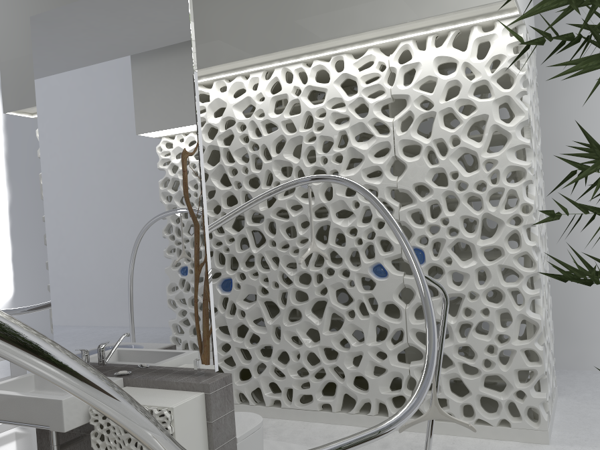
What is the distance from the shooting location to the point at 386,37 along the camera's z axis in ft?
15.5

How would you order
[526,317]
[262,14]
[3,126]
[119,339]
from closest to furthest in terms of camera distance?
[119,339] < [526,317] < [262,14] < [3,126]

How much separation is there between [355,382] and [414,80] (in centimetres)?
304

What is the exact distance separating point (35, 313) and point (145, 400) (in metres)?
8.14

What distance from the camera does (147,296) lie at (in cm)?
305

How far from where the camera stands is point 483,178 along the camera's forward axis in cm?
448

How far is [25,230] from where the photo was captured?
32.6 ft

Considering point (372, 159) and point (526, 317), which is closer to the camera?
point (526, 317)

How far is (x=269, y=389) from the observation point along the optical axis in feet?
17.6

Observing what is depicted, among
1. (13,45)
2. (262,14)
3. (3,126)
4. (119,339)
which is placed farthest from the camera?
(3,126)

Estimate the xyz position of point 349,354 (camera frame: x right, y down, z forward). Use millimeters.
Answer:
(414, 1093, 4994)

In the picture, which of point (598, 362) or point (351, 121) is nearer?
point (351, 121)

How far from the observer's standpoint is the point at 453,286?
4616mm

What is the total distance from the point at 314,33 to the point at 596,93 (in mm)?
3308

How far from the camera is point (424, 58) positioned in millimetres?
4651

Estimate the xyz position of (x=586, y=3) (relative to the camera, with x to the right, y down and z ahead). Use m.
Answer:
(0.67, -0.51, 1.40)

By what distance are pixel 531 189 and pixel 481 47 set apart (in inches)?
54.0

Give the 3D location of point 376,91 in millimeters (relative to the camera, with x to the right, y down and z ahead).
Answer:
(623, -1087, 4877)

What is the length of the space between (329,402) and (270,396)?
23.0 inches

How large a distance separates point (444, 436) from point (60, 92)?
366 cm

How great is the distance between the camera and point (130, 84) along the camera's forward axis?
306 cm

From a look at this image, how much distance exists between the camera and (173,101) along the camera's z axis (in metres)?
2.94

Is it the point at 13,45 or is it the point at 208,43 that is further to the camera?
the point at 13,45
